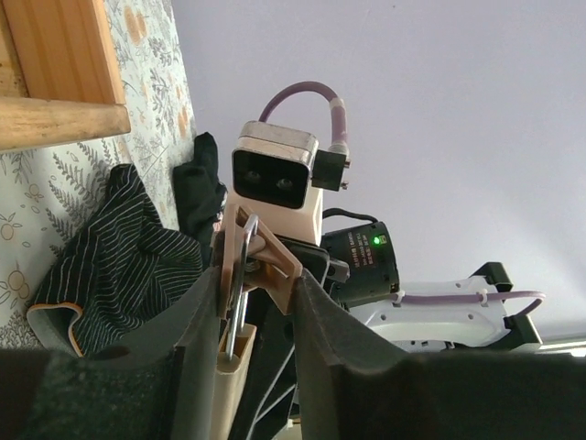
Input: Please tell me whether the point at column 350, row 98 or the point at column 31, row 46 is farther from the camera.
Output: The point at column 350, row 98, by depth.
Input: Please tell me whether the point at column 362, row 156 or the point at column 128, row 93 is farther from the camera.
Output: The point at column 362, row 156, by depth.
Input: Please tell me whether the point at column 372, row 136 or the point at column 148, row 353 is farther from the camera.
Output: The point at column 372, row 136, by depth.
